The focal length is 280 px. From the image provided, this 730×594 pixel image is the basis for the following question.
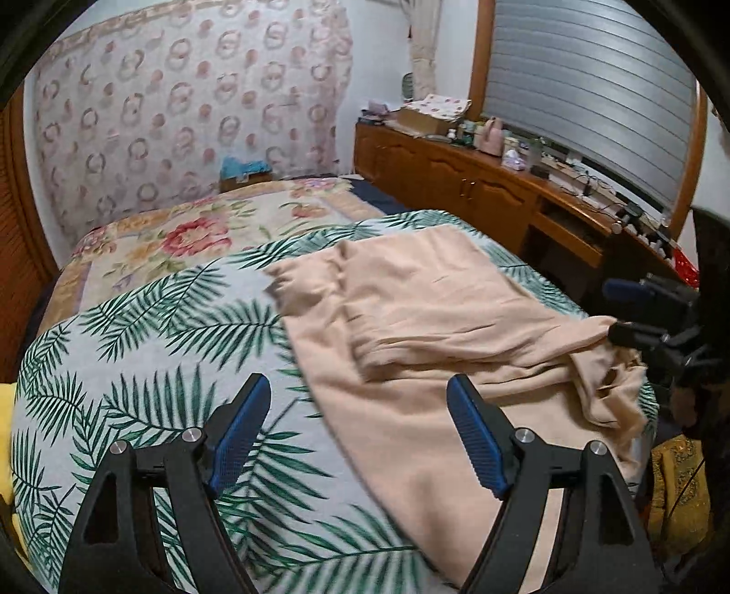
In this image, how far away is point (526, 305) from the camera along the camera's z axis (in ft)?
0.706

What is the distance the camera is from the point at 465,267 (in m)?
0.281

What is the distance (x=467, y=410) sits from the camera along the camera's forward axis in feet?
0.299

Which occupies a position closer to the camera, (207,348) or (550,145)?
(207,348)

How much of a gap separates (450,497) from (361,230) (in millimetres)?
307

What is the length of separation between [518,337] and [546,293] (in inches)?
5.96

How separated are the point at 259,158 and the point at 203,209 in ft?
2.700

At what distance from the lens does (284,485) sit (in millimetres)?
134

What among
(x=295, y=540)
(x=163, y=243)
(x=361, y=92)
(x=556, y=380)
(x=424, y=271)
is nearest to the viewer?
(x=295, y=540)

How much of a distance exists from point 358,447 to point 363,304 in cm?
10.8

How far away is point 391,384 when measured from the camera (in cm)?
17.6

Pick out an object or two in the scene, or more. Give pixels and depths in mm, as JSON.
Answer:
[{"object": "bed", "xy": [151, 347], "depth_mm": 186}, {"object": "peach-coloured garment", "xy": [438, 320], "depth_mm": 214}]

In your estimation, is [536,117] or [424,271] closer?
[424,271]

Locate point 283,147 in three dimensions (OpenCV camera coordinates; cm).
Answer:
(-49.6, -105.1, 158.3)

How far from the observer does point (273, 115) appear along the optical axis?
56.05 inches

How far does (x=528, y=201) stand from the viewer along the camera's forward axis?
99.5 cm

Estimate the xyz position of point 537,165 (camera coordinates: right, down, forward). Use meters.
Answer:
(0.940, -0.753, 1.124)

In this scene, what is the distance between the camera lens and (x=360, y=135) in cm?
174.5
